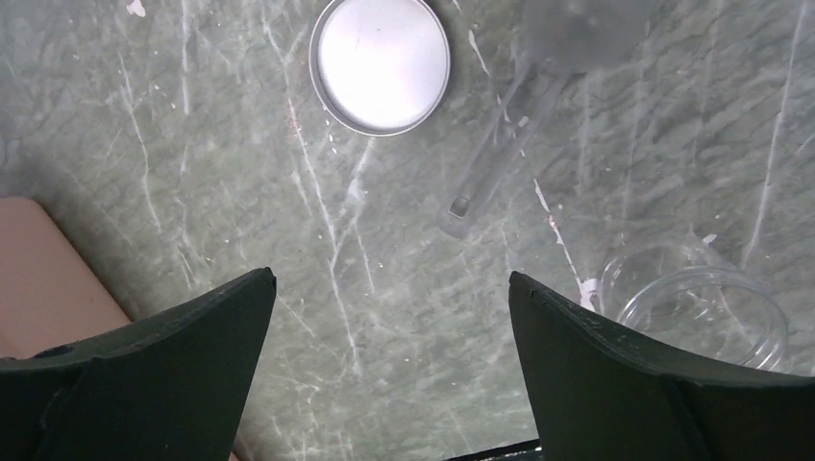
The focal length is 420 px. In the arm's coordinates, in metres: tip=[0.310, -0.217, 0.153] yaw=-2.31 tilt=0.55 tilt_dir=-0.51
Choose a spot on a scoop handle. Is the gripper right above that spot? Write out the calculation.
Scoop handle: at (465, 206)
Going straight down, the gripper lands at: (428, 186)
Error right in the picture ≈ 0.026 m
Error up in the picture ≈ -0.012 m
Picture right, in the arm's axes = (cos(yaw), sin(yaw)) = (cos(-2.31), sin(-2.31)) = (-0.674, -0.739)
Picture up, in the arm's axes = (-sin(yaw), cos(yaw)) = (0.739, -0.674)
Move = error right · picture right + error up · picture up = 0.026 · (-0.674, -0.739) + (-0.012) · (0.739, -0.674) = (-0.026, -0.011) m
Goal = tip + move = (0.310, -0.217) + (-0.026, -0.011) = (0.284, -0.228) m
Length of the move = √((-0.026)² + (-0.011)²) = 0.028 m
Lined up (within 0.02 m)? 0.028 ≥ 0.02, so no
